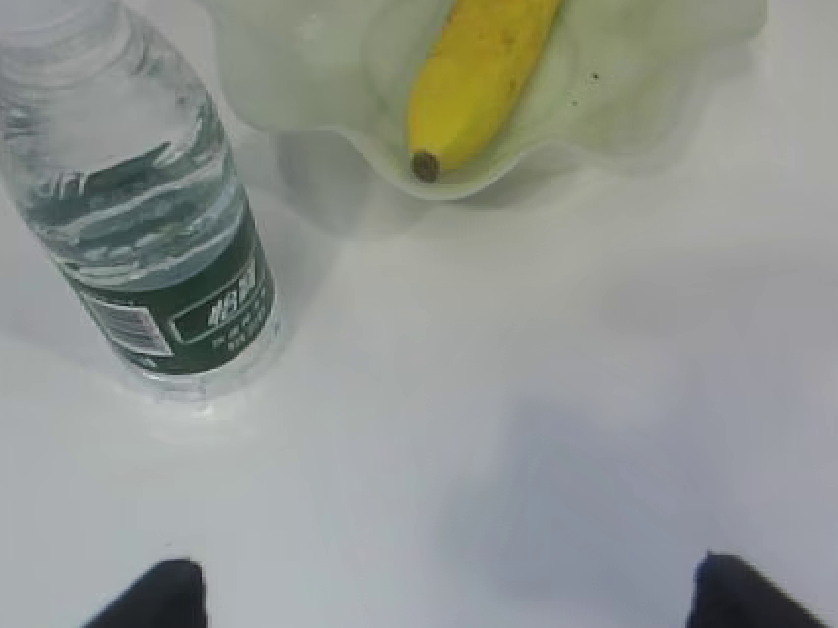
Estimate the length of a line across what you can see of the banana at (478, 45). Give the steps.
Real span ≈ 3.9 cm
Edge pixels: (445, 29), (533, 72)
Span in pixels = √((533 − 445)² + (72 − 29)²) = 98 px
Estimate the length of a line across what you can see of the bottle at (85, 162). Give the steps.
Real span ≈ 5.6 cm
Edge pixels: (7, 190), (216, 117)
Span in pixels = √((216 − 7)² + (190 − 117)²) = 221 px
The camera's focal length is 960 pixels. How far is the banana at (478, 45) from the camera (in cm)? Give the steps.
Distance from the camera = focal length × real span ÷ span in pixels = 960 × 3.9 ÷ 98 = 38.2 cm
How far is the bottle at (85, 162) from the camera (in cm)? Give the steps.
Distance from the camera = focal length × real span ÷ span in pixels = 960 × 5.6 ÷ 221 = 24.3 cm
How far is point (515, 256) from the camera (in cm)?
37.1
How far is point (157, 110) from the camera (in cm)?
23.5
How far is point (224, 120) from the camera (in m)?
0.40
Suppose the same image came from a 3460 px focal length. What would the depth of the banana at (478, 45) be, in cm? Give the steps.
Distance from the camera = focal length × real span ÷ span in pixels = 3460 × 3.9 ÷ 98 = 137.7 cm
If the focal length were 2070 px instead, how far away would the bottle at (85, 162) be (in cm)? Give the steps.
Distance from the camera = focal length × real span ÷ span in pixels = 2070 × 5.6 ÷ 221 = 52.5 cm
